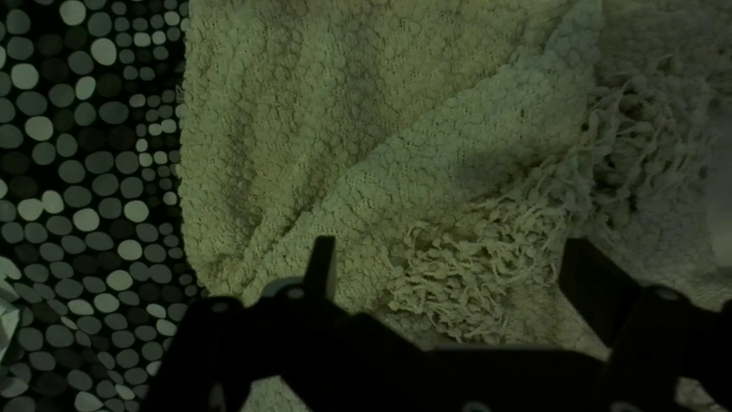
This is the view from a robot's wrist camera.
Query: More than 600 millimeters between the camera and the fleece at (x=372, y=103)?
1. Yes 2. No
Result: 2
Query: Quick one: how much further out is pixel (x=545, y=325) than pixel (x=583, y=287)?
1. 276 millimeters 2. 486 millimeters
Result: 1
Query: Which is farther out, pixel (x=133, y=327) or pixel (x=183, y=22)?
1. pixel (x=183, y=22) 2. pixel (x=133, y=327)
Result: 2
Query: depth from camera for pixel (x=612, y=32)
1. 318 millimeters 2. 1443 millimeters 3. 3075 millimeters 4. 677 millimeters
Result: 1
